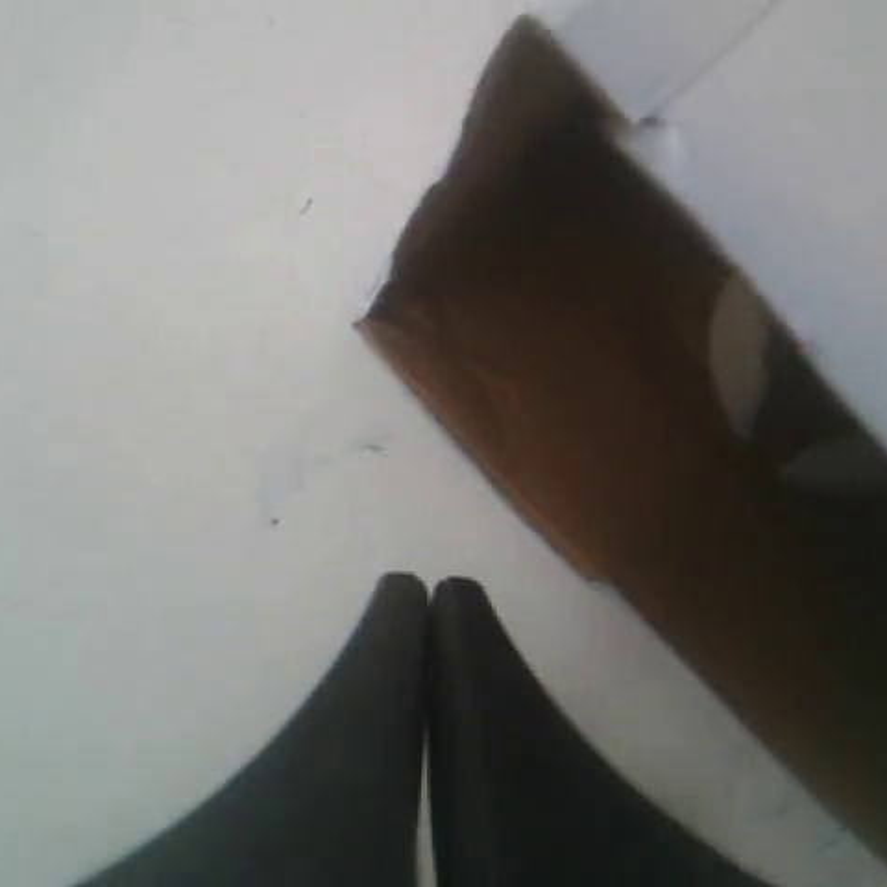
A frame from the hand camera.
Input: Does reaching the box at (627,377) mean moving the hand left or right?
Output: right
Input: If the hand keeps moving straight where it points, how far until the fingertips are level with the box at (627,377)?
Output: Around 15.6 cm to go.
